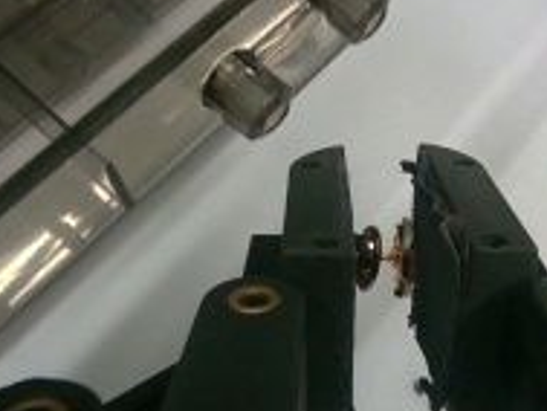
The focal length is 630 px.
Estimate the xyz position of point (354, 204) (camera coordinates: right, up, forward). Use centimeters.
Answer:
(2.3, 0.1, 17.7)

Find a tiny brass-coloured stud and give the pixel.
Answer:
(377, 259)

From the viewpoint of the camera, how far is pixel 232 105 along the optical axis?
96 millimetres

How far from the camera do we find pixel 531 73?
19.2cm

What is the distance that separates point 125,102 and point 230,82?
0.02 metres

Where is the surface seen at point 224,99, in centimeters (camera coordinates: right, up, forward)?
(-0.7, 1.6, 9.6)

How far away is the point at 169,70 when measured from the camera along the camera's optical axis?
0.279 ft

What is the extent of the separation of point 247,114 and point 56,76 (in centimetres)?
10.9

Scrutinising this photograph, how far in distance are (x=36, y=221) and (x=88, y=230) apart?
0.01 meters

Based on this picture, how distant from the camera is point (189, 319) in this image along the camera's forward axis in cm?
16.6

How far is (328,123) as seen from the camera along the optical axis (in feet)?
0.61

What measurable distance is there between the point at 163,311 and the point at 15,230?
3.49 inches

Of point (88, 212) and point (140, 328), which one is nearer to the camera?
point (88, 212)

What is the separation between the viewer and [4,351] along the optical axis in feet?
0.54

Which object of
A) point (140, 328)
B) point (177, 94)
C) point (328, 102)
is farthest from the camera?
point (328, 102)

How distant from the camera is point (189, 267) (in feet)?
0.56

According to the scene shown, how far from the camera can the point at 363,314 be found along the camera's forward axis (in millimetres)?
165

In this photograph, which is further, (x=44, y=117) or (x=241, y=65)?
(x=44, y=117)
